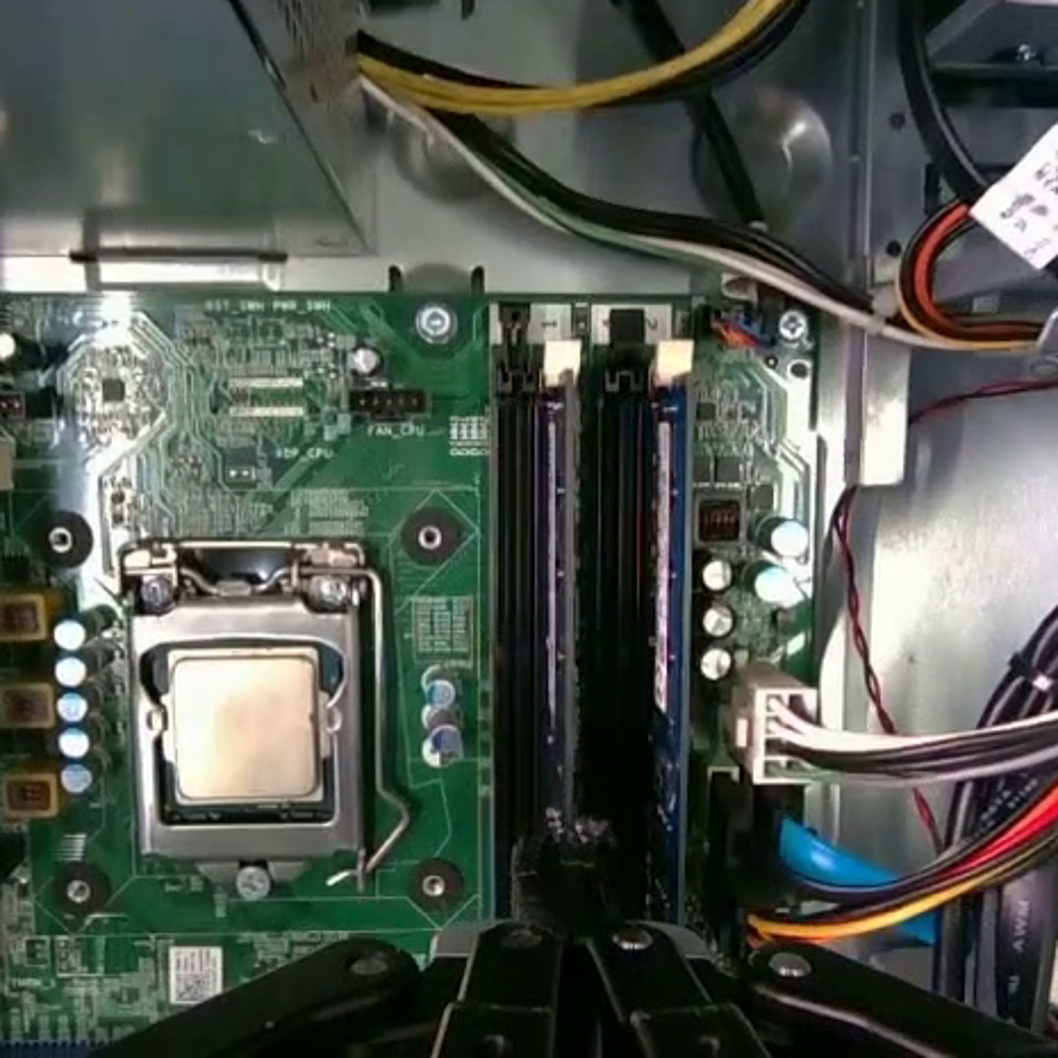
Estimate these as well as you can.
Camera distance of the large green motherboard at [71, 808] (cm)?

approximately 18.9 centimetres

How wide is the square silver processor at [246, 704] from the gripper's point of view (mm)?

approximately 30 millimetres

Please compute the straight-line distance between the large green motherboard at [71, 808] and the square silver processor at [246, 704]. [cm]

approximately 4.6 centimetres

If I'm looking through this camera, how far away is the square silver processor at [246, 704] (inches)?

approximately 7.2 inches

